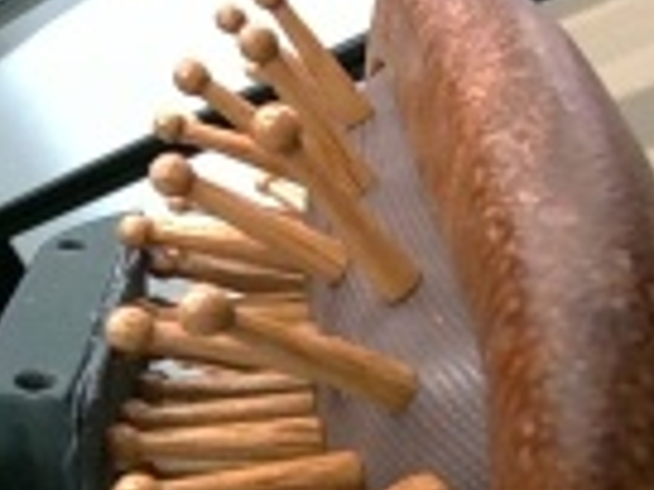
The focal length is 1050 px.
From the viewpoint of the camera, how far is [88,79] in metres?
1.493

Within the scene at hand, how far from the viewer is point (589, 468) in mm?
65

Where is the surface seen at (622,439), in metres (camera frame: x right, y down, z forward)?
(0.018, 0.012, 0.066)

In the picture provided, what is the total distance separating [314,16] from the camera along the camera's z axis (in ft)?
4.401

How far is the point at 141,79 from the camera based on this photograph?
1.466 meters

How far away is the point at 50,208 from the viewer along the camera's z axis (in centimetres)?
124.3

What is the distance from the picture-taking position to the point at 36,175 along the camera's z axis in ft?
5.271

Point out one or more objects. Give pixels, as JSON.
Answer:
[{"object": "brush", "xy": [550, 381]}]

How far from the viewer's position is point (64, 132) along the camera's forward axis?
154.9 centimetres

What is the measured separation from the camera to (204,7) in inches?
54.44
